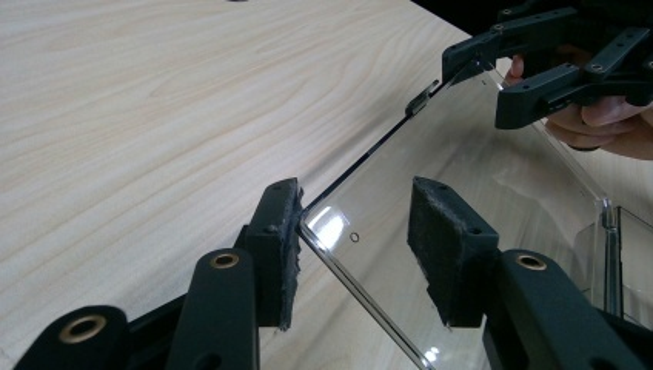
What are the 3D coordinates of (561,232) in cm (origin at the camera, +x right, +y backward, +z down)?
(17.1, -24.2, 3.4)

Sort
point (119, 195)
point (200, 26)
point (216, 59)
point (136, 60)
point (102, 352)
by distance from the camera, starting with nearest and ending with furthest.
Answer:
1. point (102, 352)
2. point (119, 195)
3. point (136, 60)
4. point (216, 59)
5. point (200, 26)

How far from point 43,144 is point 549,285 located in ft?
0.714

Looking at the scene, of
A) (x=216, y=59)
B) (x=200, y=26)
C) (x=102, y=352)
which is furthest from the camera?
(x=200, y=26)

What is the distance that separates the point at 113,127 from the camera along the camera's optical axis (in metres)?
0.188

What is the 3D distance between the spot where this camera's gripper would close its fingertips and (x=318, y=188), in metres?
0.092

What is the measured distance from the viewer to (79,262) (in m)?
0.139

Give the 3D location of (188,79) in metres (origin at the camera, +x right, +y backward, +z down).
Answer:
(-0.096, -0.232, -0.074)

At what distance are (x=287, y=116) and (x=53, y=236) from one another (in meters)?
0.149

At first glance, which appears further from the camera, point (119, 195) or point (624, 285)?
point (624, 285)

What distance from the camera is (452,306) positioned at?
7.6 centimetres

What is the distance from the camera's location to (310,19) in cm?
34.6

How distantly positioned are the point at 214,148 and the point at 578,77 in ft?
0.658

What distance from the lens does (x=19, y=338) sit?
0.389 feet

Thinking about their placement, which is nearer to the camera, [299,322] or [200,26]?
[299,322]

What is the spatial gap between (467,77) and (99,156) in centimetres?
21.9

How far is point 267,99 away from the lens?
0.243m

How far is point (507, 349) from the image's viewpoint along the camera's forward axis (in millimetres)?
65

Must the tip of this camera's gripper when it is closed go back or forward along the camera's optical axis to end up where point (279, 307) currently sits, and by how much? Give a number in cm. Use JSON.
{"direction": "back", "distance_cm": 3.8}

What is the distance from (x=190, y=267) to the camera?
152mm

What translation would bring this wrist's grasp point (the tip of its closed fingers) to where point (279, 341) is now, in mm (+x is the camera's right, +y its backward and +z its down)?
(-30, -29, 59)

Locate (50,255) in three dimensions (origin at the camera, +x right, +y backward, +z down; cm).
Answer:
(-11.5, -13.8, 2.9)

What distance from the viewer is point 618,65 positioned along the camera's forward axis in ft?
0.565

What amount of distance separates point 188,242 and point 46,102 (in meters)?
0.120

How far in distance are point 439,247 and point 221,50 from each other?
24.7 centimetres

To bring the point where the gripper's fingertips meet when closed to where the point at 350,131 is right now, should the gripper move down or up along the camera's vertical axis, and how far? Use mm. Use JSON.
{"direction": "up", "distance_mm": 47}

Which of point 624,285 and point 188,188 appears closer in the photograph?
point 188,188
